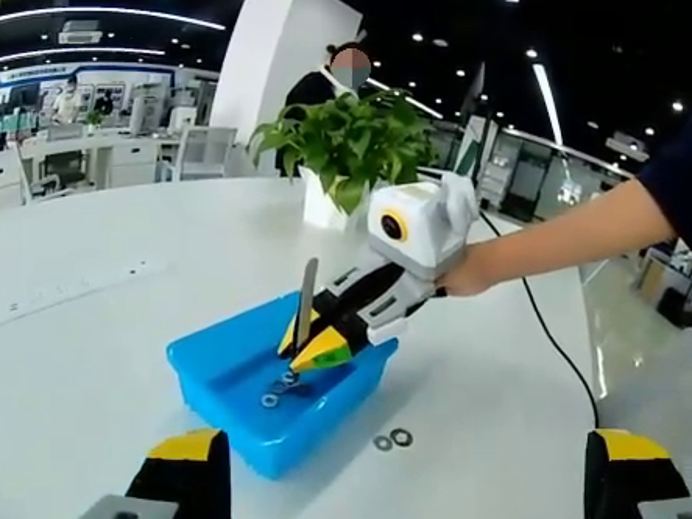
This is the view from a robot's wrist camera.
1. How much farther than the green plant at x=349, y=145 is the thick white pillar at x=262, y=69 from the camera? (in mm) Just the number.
2267
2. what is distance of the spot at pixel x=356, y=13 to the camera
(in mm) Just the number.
3139
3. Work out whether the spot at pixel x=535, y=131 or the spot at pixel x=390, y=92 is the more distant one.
spot at pixel x=535, y=131
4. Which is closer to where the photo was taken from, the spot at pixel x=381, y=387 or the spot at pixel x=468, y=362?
spot at pixel x=381, y=387
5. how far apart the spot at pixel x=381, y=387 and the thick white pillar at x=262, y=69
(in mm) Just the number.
3386
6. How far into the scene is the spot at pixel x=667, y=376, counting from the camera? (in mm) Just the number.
210
